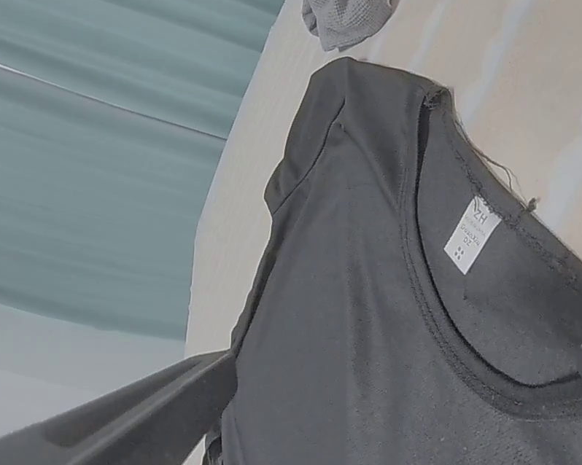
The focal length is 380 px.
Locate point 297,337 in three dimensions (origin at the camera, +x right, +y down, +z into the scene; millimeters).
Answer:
(3, 88, 325)

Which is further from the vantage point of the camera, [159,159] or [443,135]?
[159,159]

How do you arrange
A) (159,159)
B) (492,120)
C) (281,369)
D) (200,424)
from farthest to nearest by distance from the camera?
(159,159) > (281,369) > (492,120) > (200,424)

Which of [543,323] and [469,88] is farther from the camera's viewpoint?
[469,88]

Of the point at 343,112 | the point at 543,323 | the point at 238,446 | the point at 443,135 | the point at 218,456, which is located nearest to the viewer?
the point at 543,323

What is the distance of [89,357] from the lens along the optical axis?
2446 mm

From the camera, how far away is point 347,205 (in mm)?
281

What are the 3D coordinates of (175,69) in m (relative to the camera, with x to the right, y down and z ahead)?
(-0.519, -0.666, 1.538)

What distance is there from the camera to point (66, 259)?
2.178 meters

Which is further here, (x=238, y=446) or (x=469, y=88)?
(x=238, y=446)

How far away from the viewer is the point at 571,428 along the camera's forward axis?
0.093 meters

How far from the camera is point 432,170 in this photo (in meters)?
0.195

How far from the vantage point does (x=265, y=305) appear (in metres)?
0.426

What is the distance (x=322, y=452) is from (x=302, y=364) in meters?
0.074

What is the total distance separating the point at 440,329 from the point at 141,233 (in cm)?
213.1

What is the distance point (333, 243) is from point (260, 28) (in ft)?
4.737

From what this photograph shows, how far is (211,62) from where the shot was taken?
1532 millimetres

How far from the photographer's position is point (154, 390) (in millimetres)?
80

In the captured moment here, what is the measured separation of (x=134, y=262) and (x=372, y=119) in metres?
2.215

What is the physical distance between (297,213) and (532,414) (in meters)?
0.288

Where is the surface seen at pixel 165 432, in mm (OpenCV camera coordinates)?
(-27, 41, 76)

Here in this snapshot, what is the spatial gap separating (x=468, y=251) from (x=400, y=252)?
0.170 ft

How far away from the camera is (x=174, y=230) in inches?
83.15
